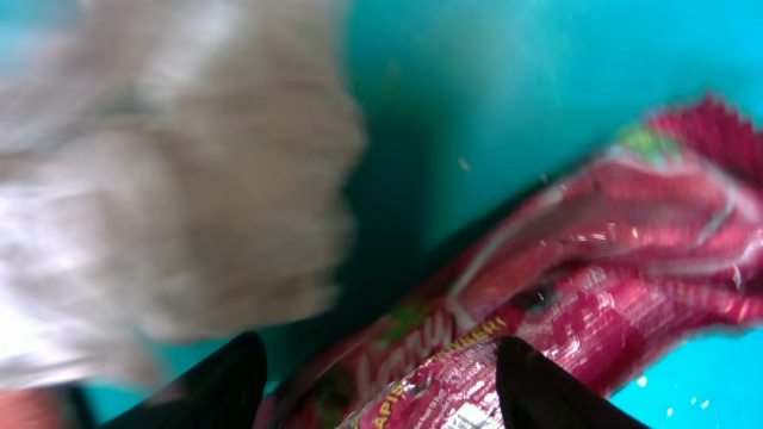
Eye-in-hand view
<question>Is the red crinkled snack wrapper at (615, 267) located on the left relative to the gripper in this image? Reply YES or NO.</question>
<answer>NO</answer>
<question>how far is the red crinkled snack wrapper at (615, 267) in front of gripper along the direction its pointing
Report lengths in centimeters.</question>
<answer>1.0</answer>
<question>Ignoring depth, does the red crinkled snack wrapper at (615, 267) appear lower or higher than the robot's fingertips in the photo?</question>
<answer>higher</answer>
